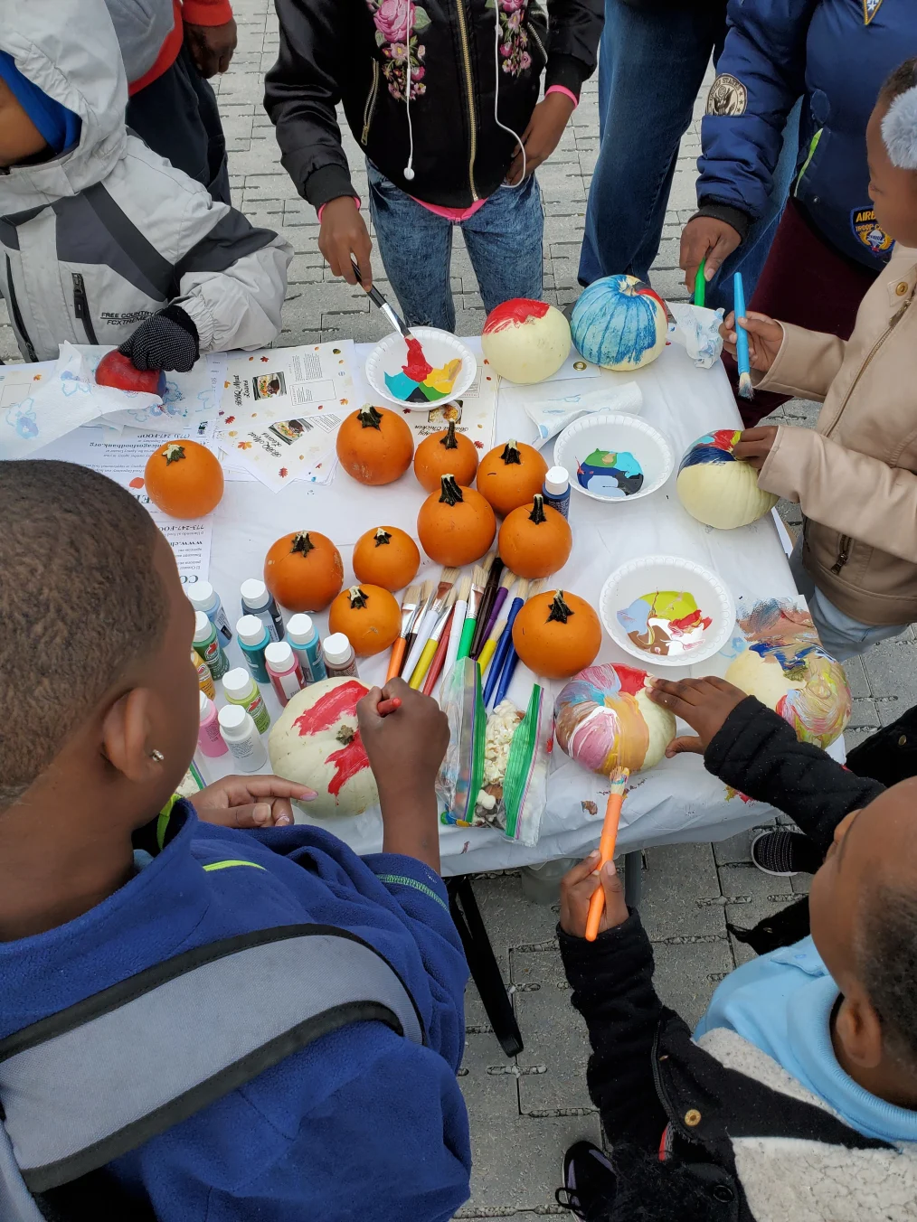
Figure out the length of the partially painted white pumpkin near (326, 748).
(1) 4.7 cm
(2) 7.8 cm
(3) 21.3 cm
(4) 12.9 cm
4
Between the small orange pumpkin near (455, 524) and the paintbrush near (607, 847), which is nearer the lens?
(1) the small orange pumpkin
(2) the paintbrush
2
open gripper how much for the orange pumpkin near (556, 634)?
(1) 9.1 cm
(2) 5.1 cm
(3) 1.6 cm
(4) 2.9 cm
1
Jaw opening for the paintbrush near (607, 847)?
1.4 cm
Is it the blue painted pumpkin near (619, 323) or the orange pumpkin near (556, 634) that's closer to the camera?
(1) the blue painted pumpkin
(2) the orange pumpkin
2
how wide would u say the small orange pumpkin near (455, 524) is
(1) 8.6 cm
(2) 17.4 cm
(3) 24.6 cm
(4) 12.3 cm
1
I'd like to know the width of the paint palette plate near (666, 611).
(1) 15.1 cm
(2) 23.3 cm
1
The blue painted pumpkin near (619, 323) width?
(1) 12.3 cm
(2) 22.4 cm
1
